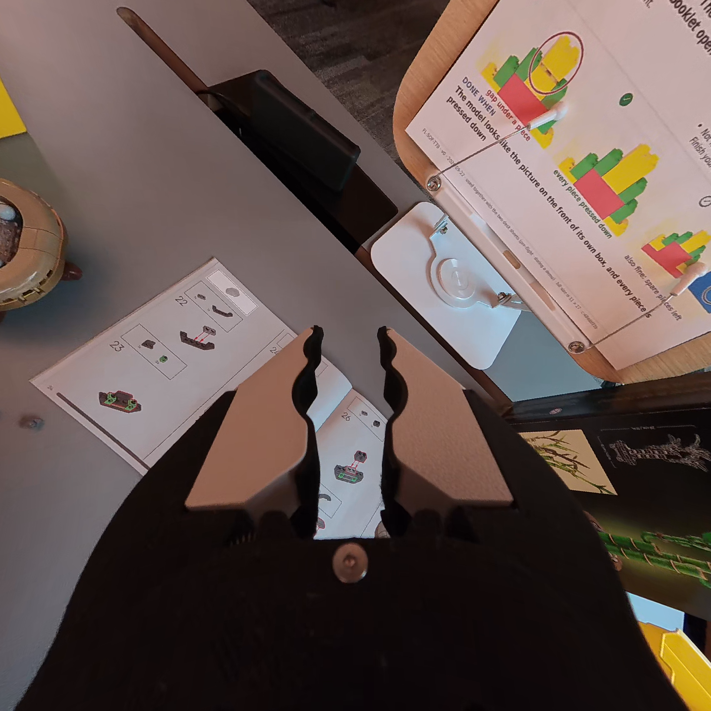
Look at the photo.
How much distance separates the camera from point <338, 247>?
approximately 366 mm
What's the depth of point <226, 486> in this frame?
approximately 66 mm
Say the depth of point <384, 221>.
approximately 406 mm
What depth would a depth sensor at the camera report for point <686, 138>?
approximately 189 mm
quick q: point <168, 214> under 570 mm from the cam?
yes
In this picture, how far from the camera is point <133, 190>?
approximately 291 mm
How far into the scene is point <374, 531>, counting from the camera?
approximately 294 mm
